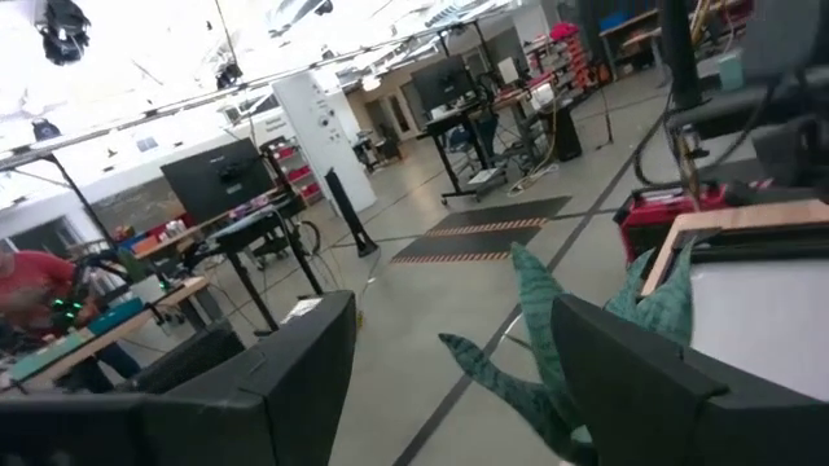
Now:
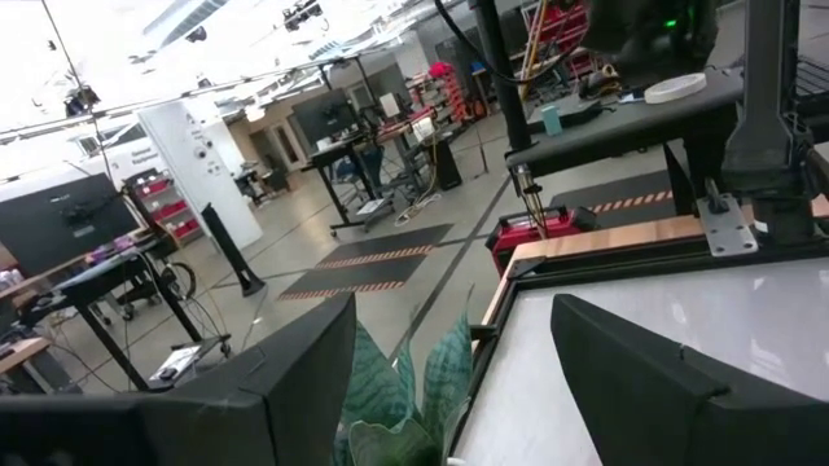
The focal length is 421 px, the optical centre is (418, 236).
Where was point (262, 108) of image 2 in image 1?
[378, 77]
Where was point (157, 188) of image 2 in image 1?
[285, 154]
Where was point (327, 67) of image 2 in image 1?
[445, 33]
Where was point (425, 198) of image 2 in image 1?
[541, 169]
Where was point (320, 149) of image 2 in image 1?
[435, 117]
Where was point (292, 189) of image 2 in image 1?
[403, 157]
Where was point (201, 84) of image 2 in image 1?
[325, 56]
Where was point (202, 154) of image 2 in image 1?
[325, 122]
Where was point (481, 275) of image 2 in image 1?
[603, 251]
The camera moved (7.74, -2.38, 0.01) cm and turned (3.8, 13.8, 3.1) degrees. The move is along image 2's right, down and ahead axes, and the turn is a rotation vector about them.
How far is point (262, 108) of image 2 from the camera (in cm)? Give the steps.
Same point in image 1: (378, 77)
Lens distortion: small
With the camera's turn undone = (378, 77) rotated by (-3.8, -13.8, -3.1) degrees = (265, 106)
Disparity in x = 265 - 262 = 3 px, too small to triangulate
Depth by eye ≈ 506.1 cm
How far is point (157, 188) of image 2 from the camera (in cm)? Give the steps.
Same point in image 1: (285, 154)
Lens distortion: small
With the camera's turn undone = (285, 154) rotated by (-3.8, -13.8, -3.1) degrees = (160, 186)
Disparity in x = 160 - 157 = 3 px, too small to triangulate
Depth by eye ≈ 446.6 cm
